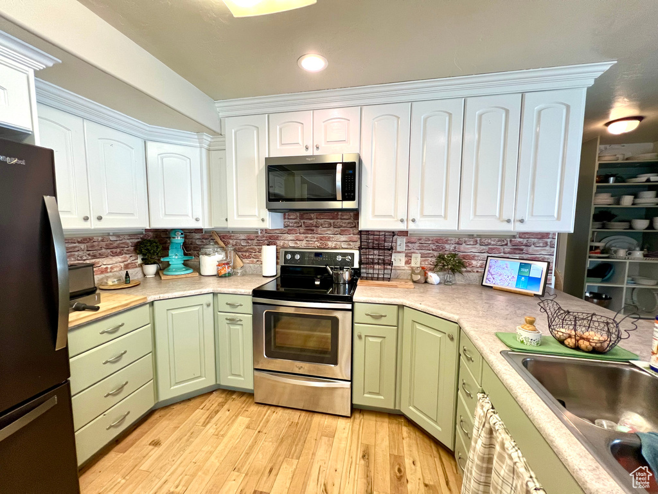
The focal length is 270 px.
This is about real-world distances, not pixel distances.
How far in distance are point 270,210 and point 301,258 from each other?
517 millimetres

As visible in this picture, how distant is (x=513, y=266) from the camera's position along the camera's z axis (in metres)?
1.99

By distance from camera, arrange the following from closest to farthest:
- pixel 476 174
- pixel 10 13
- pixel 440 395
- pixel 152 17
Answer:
pixel 10 13 → pixel 152 17 → pixel 440 395 → pixel 476 174

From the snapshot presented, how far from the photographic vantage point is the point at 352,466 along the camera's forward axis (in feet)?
5.11

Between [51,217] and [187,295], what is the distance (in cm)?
101

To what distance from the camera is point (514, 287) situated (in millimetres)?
1960

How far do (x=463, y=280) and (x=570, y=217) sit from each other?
0.82 m

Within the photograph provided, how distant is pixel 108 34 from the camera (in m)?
1.37

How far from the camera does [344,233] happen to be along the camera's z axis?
2.42 metres

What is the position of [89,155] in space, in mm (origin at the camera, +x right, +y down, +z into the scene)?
(-1594, -605, 1779)

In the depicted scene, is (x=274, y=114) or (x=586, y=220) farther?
(x=586, y=220)

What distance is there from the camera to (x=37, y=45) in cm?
117

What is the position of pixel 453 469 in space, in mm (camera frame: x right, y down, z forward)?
(713, 1267, 1525)

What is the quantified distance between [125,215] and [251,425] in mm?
1809

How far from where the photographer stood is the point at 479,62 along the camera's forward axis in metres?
1.67

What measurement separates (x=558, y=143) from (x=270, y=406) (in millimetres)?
2768

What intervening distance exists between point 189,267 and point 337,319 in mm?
1747

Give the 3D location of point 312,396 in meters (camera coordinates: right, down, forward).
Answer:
(-0.12, 1.09, 1.95)

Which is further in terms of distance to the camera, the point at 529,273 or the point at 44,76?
the point at 529,273

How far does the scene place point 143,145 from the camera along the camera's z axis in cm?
219

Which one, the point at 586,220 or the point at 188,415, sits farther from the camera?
the point at 586,220

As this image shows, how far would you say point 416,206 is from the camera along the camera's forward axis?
6.61ft

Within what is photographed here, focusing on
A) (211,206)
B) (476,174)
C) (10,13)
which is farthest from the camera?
(211,206)
